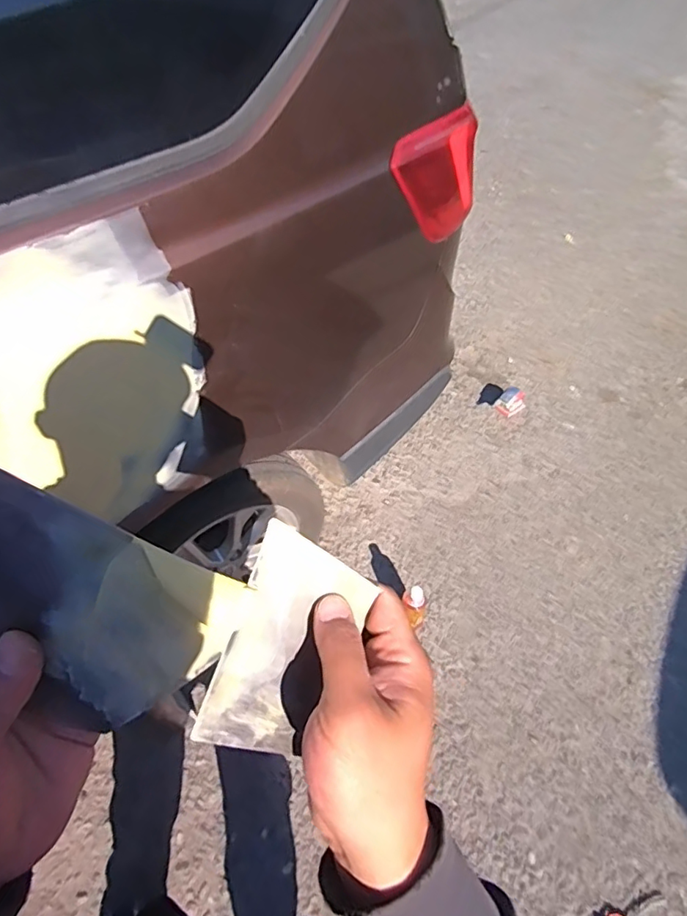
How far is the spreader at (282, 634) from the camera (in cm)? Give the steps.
Edges: (298, 531), (217, 746)
Physical size ≈ 13.0 cm
Apparent size = √((298 - 217)² + (746 - 531)²) = 230 px
Focal length ≈ 540 px
Distance = focal length · physical size / apparent size = 540 · 13.0 / 230 = 30.5 cm
